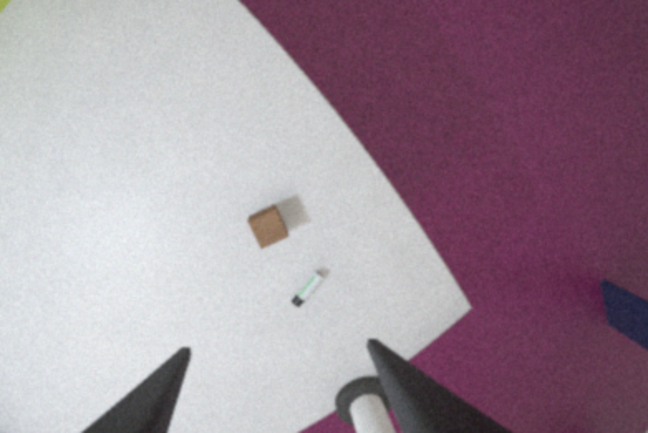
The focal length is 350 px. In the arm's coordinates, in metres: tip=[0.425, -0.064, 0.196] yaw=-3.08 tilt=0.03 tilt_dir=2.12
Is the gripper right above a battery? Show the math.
Battery: at (307, 289)
Spot straight below the gripper: (270, 215)
Gap right in the picture ≈ 0.042 m
Gap up in the picture ≈ -0.099 m
Picture right, in the arm's axes = (cos(yaw), sin(yaw)) = (cos(-3.08), sin(-3.08)) = (-0.998, -0.062)
Picture up, in the arm's axes = (-sin(yaw), cos(yaw)) = (0.062, -0.998)
Move = gap right × picture right + gap up × picture up = 0.042 × (-0.998, -0.062) + (-0.099) × (0.062, -0.998) = (-0.048, 0.096) m
New position = tip + move = (0.425, -0.064) + (-0.048, 0.096) = (0.377, 0.032) m
Length of the move = √((-0.048)² + 0.096²) = 0.107 m
Lined up (within 0.02 m)? 0.107 ≥ 0.02, so no
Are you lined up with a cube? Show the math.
Cube: at (267, 226)
Spot straight below the gripper: (270, 215)
Gap right in the picture ≈ -0.003 m
Gap up in the picture ≈ -0.013 m
Picture right, in the arm's axes = (cos(yaw), sin(yaw)) = (cos(-3.08), sin(-3.08)) = (-0.998, -0.062)
Picture up, in the arm's axes = (-sin(yaw), cos(yaw)) = (0.062, -0.998)
Move = gap right × picture right + gap up × picture up = -0.003 × (-0.998, -0.062) + (-0.013) × (0.062, -0.998) = (0.002, 0.013) m
New position = tip + move = (0.425, -0.064) + (0.002, 0.013) = (0.427, -0.051) m
Length of the move = √(0.002² + 0.013²) = 0.013 m
Lined up (within 0.02 m)? 0.013 < 0.02, so yes
